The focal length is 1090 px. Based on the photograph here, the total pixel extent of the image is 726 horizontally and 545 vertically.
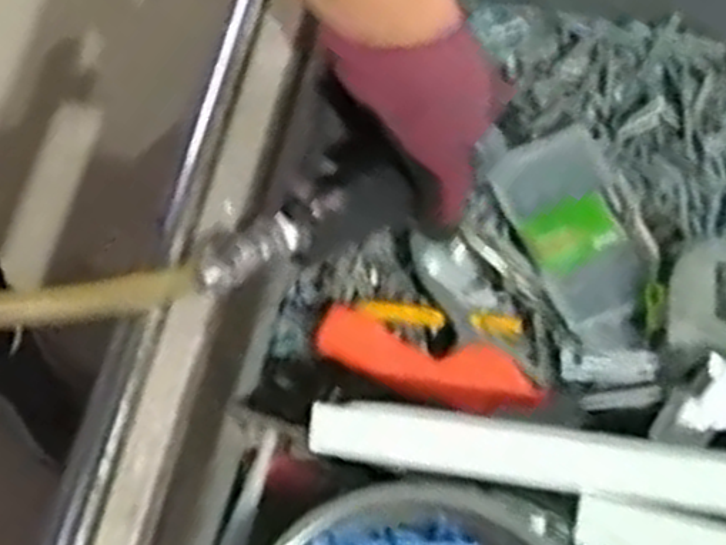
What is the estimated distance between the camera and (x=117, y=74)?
4.302 feet

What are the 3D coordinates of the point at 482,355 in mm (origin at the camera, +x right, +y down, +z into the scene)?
(70, 49, 687)

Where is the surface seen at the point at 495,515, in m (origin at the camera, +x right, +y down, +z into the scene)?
(0.068, 0.129, 0.615)

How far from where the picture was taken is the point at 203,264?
1.657ft

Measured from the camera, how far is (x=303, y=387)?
26.84 inches

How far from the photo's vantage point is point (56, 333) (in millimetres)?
1127

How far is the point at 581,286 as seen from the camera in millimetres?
723

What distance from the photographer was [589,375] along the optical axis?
67.9 cm

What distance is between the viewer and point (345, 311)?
68.7 cm

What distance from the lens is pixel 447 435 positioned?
0.604 metres

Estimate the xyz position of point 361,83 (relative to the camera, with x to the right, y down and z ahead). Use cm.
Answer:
(-0.2, -8.9, 51.2)

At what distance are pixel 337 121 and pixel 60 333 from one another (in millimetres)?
636

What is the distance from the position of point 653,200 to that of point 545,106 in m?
0.094

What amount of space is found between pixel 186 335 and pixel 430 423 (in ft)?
0.521

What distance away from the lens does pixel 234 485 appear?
26.92 inches

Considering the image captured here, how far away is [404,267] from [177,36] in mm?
687

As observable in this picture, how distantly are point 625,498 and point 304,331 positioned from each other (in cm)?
21.5
